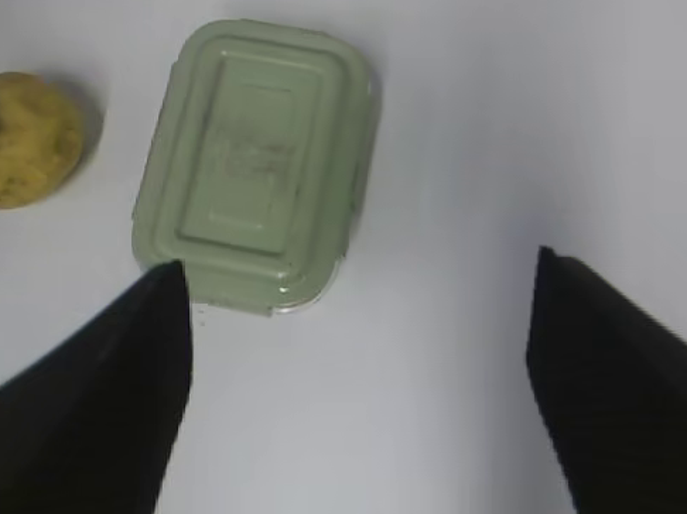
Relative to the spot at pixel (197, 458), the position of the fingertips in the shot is higher.
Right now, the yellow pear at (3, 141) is 29.1 centimetres from the gripper tips.
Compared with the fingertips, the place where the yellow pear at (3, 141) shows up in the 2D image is higher.
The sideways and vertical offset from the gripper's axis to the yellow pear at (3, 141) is 17.4 centimetres left and 6.0 centimetres down.
